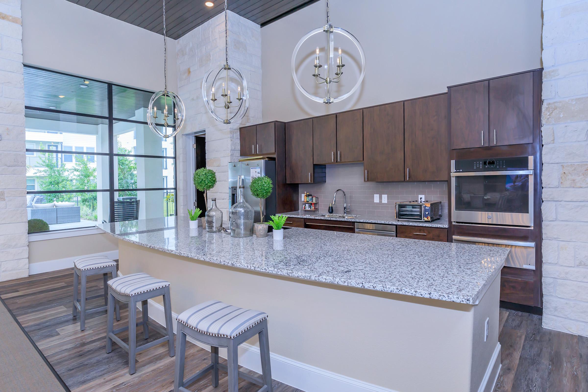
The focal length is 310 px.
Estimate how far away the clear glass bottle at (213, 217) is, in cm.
277.3
